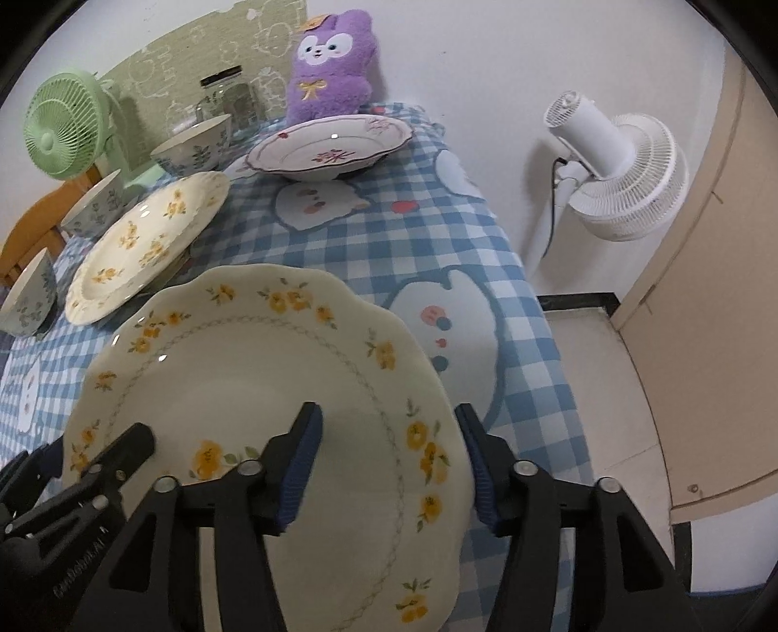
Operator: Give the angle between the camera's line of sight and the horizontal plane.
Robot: 54°
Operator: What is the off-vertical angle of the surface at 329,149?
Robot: 87°
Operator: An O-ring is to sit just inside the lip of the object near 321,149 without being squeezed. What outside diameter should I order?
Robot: 0.163 m
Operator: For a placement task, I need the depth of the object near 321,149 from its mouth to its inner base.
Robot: 0.027 m
